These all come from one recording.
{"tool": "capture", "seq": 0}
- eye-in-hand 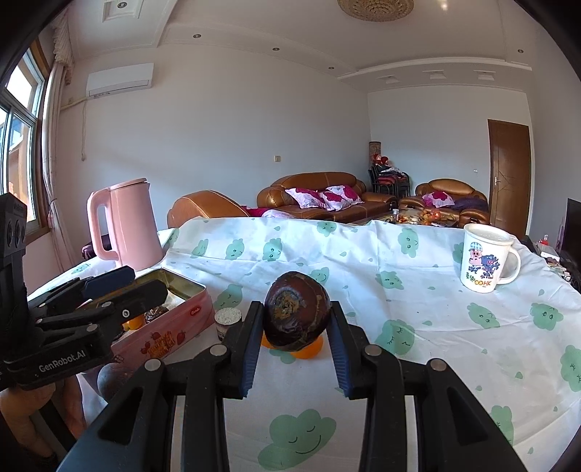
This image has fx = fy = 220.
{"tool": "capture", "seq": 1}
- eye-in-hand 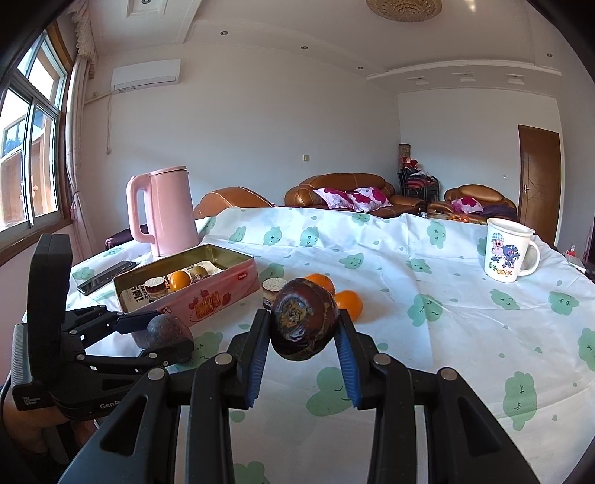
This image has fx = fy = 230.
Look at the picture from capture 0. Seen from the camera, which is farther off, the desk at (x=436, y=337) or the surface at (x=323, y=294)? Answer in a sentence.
The more distant is the desk at (x=436, y=337).

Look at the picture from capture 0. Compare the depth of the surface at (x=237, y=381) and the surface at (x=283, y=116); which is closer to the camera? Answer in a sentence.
The closer one is the surface at (x=237, y=381).

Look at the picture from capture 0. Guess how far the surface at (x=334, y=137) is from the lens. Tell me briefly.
Somewhere near 354.8 cm.

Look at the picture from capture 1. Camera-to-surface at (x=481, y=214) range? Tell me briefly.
Looks like 249.2 cm.

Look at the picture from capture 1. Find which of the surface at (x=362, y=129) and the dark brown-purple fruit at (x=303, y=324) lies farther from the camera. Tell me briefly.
Farther: the surface at (x=362, y=129)

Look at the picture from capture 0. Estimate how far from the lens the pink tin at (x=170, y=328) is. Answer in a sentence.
I'd estimate 21.1 cm.

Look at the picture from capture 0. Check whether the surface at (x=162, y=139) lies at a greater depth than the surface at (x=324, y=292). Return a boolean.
True

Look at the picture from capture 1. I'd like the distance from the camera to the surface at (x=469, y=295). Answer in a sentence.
It's 26.3 cm away.

